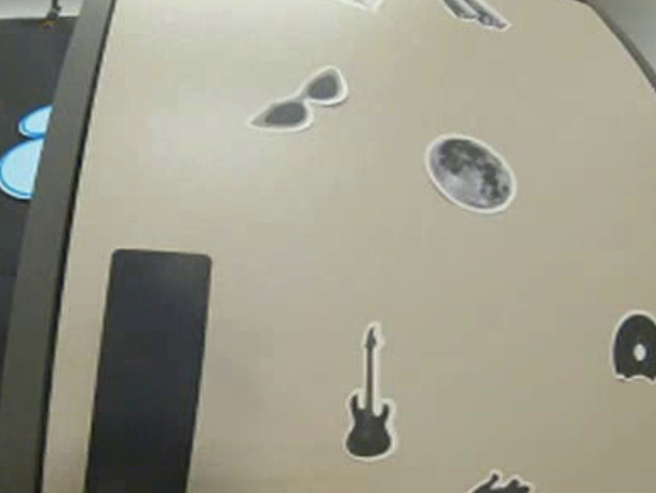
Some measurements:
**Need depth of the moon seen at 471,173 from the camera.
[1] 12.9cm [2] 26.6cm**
[2] 26.6cm

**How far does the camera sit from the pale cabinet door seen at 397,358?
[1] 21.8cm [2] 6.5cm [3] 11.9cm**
[1] 21.8cm

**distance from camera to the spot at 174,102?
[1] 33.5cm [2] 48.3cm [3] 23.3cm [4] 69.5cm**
[3] 23.3cm

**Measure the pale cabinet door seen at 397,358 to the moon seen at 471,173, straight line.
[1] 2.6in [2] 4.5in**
[2] 4.5in

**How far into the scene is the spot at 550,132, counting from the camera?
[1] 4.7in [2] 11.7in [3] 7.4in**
[2] 11.7in

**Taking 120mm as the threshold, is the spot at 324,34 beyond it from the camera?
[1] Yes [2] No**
[1] Yes

